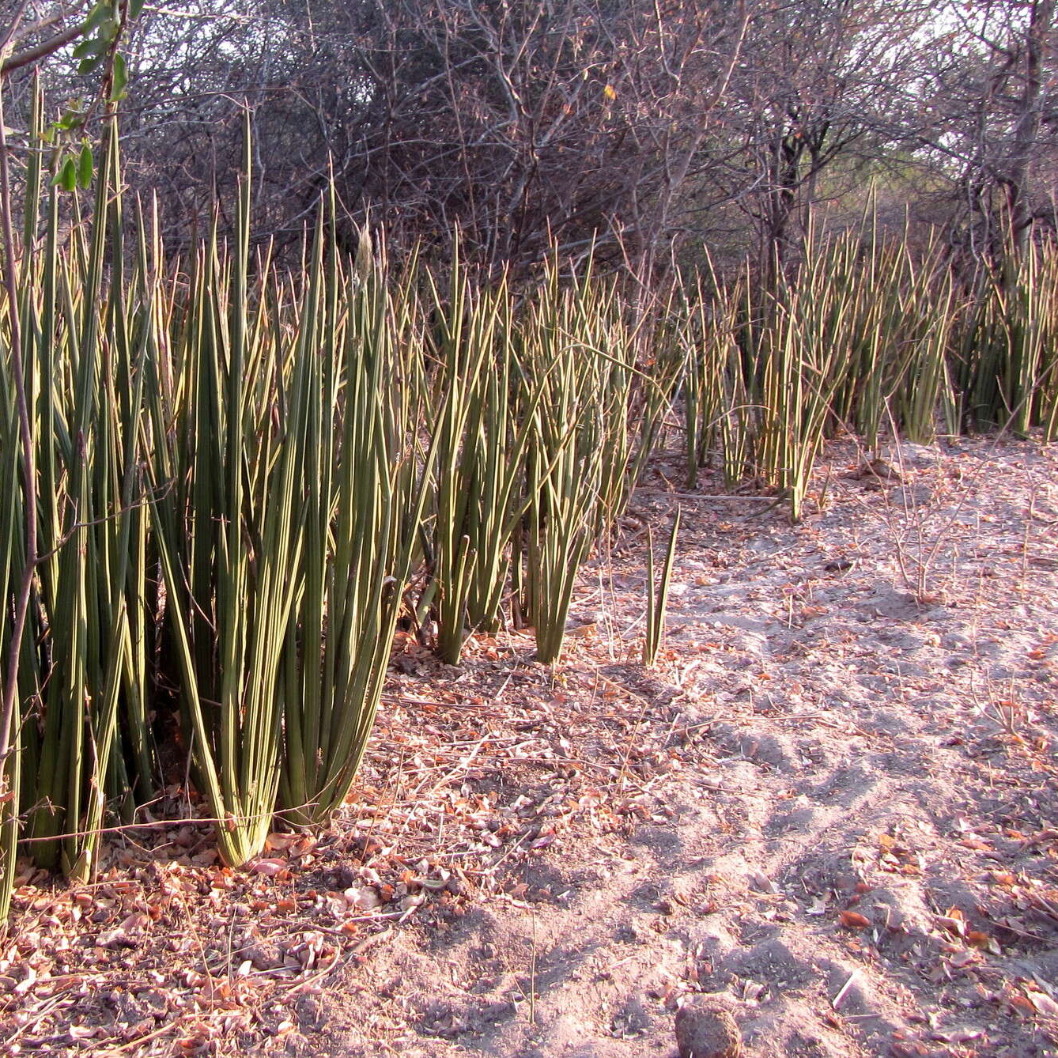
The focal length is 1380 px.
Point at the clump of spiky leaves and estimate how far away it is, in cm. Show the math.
Location: (347, 530)
Opposite edges: (318, 821), (367, 262)
Apparent span = sqrt((367 - 318)^2 + (821 - 262)^2) = 561 px
Actual span ≈ 115.0 cm
Depth = focal length * actual span / apparent span = 1380 * 115.0 / 561 = 282.9 cm
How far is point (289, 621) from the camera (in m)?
2.79
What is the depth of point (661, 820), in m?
3.00
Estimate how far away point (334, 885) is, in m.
2.80
